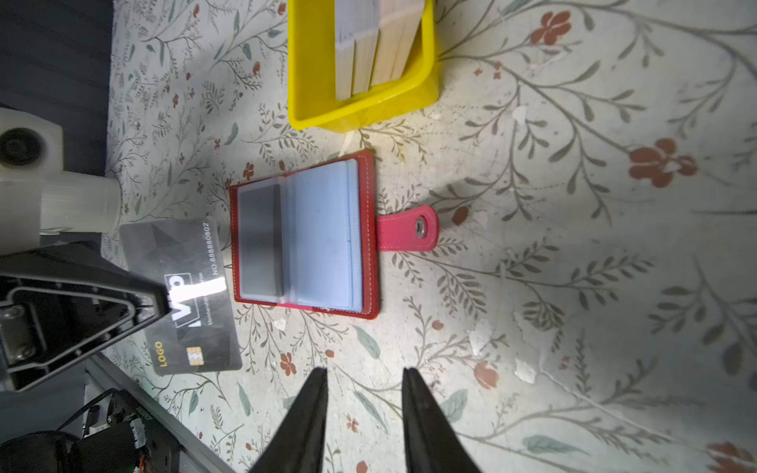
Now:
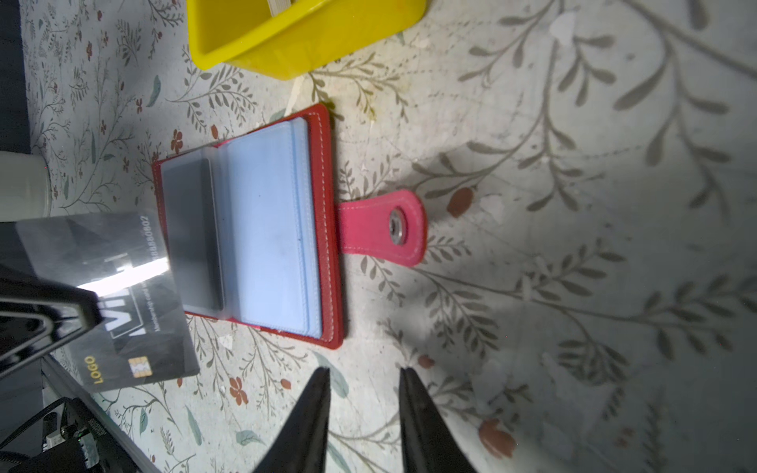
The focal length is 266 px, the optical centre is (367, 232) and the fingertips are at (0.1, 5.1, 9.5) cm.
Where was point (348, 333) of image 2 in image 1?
[381, 309]
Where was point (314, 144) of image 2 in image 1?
[362, 176]
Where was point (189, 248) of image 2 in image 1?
[259, 249]
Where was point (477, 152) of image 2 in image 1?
[470, 184]
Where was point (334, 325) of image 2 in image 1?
[372, 302]
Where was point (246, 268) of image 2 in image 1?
[304, 263]
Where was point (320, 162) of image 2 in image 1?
[366, 188]
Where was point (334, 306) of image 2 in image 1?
[372, 288]
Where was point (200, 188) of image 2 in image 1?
[271, 205]
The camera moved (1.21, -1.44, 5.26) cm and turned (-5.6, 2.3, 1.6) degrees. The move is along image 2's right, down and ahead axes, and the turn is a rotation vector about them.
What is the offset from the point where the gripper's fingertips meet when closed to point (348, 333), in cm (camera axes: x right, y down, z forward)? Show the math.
In image 1: (381, 309)
Lens distortion: small
Without the rotation = (381, 309) rotated by (5.6, -2.3, -1.6) degrees = (372, 281)
Shift in y = 281 − 333 = -52 px
Pixels from centre = 281 − 232 = 49 px
Depth = (focal length × move down − pixels from centre × move ahead) ÷ shift = (266 × (-1.44) − 49 × 5.26) ÷ (-52) = (-383.04 − 257.74) ÷ (-52) = -640.78 ÷ (-52) = 12.3 cm
Right of the camera ≈ -0.9 cm
Down from the camera ≈ 4.4 cm
From the fingertips = (right, down, depth) − fingertips = (-0.9, 4.4, 12.3) − (0.1, 5.1, 9.5) = (-1.0, -0.7, 2.8) cm
Between the fingers? no
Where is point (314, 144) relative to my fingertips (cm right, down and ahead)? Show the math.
In image 1: (362, 176)
Lens distortion: small
Without the rotation = (362, 176) rotated by (5.6, -2.3, -1.6) degrees = (349, 148)
Shift in x = 349 − 314 = 35 px
Pixels from centre = 349 − 367 = -18 px
Depth = (focal length × move right − pixels from centre × move ahead) ÷ shift = (266 × 1.21 − (-18) × 5.26) ÷ 35 = (321.86 − (-94.68)) ÷ 35 = 416.54 ÷ 35 = 11.9 cm
Right of the camera ≈ -2.4 cm
Down from the camera ≈ -3.7 cm
From the fingertips = (right, down, depth) − fingertips = (-2.4, -3.7, 11.9) − (0.1, 5.1, 9.5) = (-2.5, -8.8, 2.4) cm
Between the fingers? no
